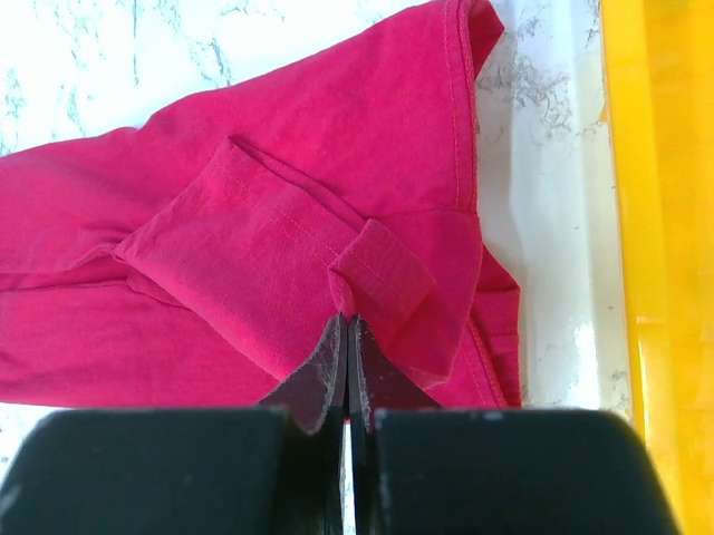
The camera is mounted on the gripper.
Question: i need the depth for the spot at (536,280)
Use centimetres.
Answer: About 20.6 centimetres.

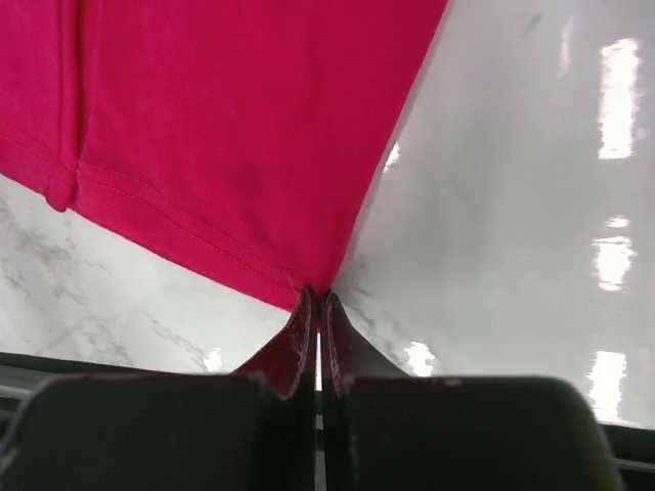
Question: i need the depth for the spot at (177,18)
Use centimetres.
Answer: About 12.6 centimetres.

